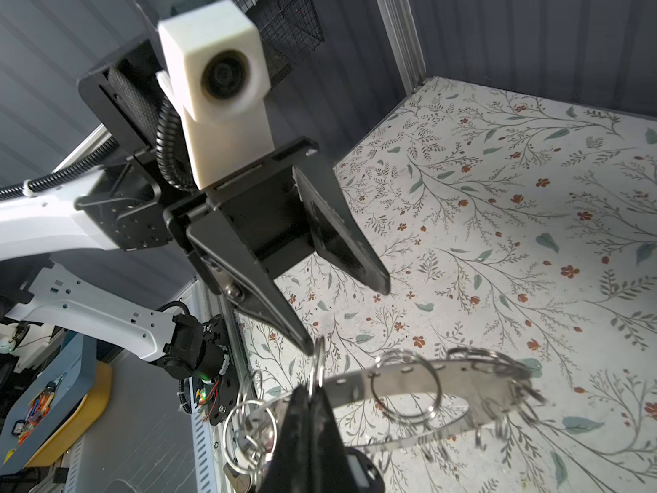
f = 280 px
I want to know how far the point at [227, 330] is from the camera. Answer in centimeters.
about 60.3 cm
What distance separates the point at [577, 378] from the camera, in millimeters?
about 321 mm
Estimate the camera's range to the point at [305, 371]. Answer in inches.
about 18.7 in
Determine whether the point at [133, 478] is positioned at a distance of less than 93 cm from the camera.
yes
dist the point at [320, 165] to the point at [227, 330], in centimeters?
about 53.4 cm
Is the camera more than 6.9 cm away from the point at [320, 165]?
yes
